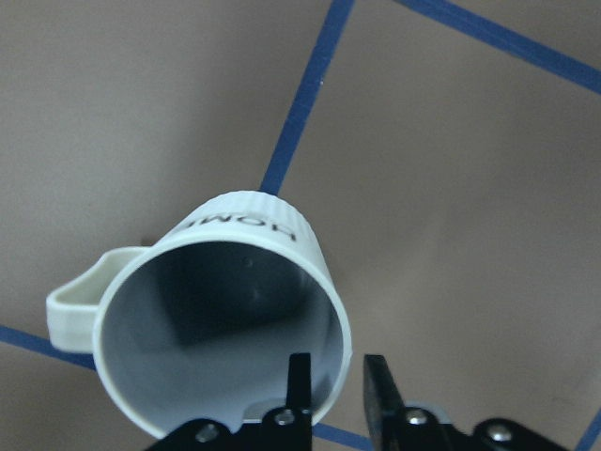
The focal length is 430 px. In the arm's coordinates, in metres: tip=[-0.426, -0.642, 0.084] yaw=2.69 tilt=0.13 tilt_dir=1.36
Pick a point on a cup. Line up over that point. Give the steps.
Cup: at (160, 331)
Going straight down, the gripper lands at: (336, 383)
Error right in the picture ~ -0.074 m
Error up in the picture ~ 0.008 m
Picture right, in the arm's axes = (cos(yaw), sin(yaw)) = (cos(2.69), sin(2.69)) = (-0.900, 0.436)
Picture up, in the arm's axes = (-sin(yaw), cos(yaw)) = (-0.436, -0.900)
Move = error right * picture right + error up * picture up = -0.074 * (-0.900, 0.436) + 0.008 * (-0.436, -0.900) = (0.063, -0.039) m
Target = tip + move = (-0.426, -0.642) + (0.063, -0.039) = (-0.363, -0.681) m
Length of the move = sqrt(0.063**2 + (-0.039)**2) = 0.074 m
Lined up to begin with (within 0.02 m)? 0.074 >= 0.02, so no
